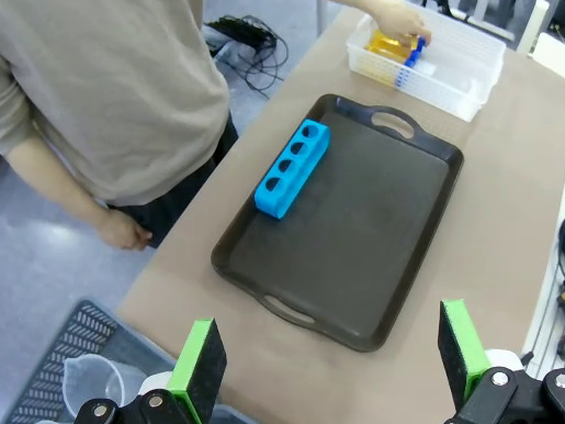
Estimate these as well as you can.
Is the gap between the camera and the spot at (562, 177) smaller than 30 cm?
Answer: No
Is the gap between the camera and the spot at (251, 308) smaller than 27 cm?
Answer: No
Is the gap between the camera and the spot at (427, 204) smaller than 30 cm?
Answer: No
